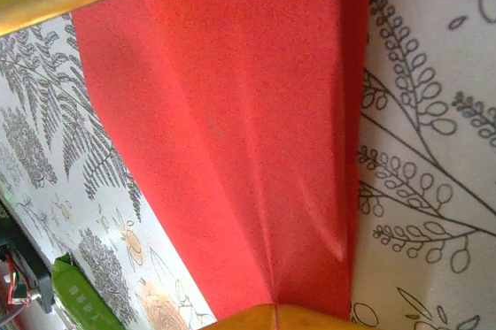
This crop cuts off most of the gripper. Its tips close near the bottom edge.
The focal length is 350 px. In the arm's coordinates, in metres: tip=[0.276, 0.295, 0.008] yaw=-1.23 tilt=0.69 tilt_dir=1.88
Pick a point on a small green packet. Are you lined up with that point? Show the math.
Small green packet: at (84, 316)
Going straight down, the gripper lands at: (281, 318)
Offset right in the picture: about -0.146 m
Offset up in the picture: about -0.082 m
Picture right, in the arm's axes = (cos(yaw), sin(yaw)) = (cos(-1.23), sin(-1.23)) = (0.334, -0.942)
Picture up, in the arm's axes = (-sin(yaw), cos(yaw)) = (0.942, 0.334)
Move = offset right * picture right + offset up * picture up = -0.146 * (0.334, -0.942) + (-0.082) * (0.942, 0.334) = (-0.126, 0.110) m
New position = tip + move = (0.276, 0.295) + (-0.126, 0.110) = (0.150, 0.405) m
Length of the move = sqrt((-0.126)^2 + 0.110^2) = 0.167 m
Lined up (within 0.02 m)? 0.167 >= 0.02, so no
